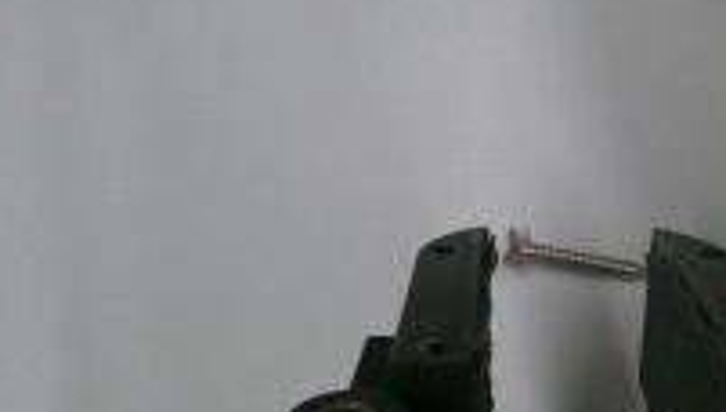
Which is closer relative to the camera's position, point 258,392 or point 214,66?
point 258,392

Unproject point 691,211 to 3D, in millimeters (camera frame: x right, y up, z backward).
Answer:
(55, -1, -125)

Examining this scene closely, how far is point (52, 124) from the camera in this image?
16.7 cm

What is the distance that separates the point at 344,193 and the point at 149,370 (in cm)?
4.6

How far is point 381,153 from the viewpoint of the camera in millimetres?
144

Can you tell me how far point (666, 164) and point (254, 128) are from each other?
76 mm

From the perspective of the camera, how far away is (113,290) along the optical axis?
0.15 metres

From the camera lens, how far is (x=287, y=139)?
0.494 ft

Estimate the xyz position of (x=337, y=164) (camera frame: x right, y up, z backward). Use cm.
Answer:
(-0.4, 0.7, -14.6)

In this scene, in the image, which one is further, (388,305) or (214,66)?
(214,66)

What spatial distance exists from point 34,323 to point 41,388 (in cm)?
1.2

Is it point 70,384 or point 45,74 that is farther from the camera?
point 45,74

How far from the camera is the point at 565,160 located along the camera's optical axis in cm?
13.4

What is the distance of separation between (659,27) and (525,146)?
0.107 ft

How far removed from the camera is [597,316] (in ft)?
0.41

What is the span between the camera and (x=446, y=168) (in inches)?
5.50

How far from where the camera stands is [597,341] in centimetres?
12.3

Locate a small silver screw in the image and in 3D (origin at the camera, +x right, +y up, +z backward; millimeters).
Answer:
[576,254], at (36, -8, -127)
